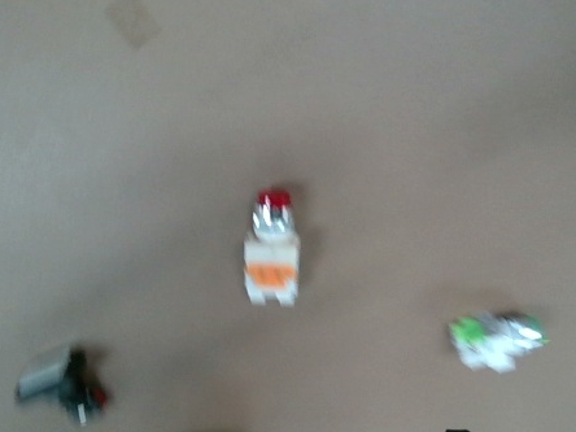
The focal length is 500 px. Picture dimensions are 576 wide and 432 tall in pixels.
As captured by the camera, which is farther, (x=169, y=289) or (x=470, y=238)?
(x=169, y=289)

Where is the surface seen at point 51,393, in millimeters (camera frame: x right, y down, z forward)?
(-182, 138, 393)

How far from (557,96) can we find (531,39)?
0.04 m

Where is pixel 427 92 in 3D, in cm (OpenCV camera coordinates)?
(9.5, -8.3, 34.0)

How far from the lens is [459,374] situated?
0.42 m

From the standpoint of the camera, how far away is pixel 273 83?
0.34m

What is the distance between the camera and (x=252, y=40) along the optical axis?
33.5 cm

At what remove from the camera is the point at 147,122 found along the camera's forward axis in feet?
1.17

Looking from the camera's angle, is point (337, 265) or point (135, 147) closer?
point (135, 147)

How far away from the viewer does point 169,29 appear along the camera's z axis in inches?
13.20

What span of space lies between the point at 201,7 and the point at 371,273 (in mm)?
219

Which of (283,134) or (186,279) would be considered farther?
(186,279)

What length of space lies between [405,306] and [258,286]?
0.12 metres

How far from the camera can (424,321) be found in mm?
400

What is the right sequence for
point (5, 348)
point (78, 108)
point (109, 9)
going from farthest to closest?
1. point (5, 348)
2. point (78, 108)
3. point (109, 9)

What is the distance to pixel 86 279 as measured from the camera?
15.72 inches

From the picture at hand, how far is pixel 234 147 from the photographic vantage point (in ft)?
1.18

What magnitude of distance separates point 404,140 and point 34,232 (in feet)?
0.92

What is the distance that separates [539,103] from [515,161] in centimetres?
4.2

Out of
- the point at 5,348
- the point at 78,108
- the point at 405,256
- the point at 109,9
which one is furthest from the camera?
the point at 5,348

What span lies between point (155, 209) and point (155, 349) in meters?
0.12

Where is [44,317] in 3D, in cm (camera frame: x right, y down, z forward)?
(-19.4, 8.2, 41.2)

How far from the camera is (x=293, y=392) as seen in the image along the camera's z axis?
1.409ft
